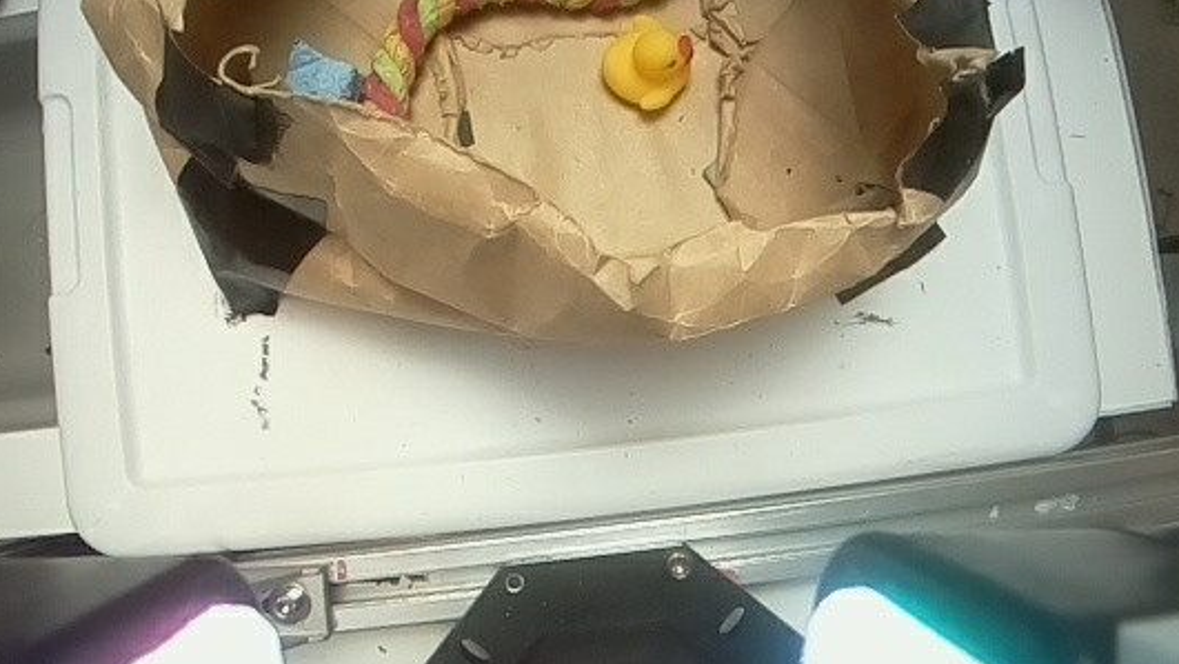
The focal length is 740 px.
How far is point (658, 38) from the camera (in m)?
0.27
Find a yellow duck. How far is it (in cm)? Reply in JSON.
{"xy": [651, 61], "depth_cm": 27.4}
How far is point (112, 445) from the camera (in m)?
0.29
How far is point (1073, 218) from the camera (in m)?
0.29
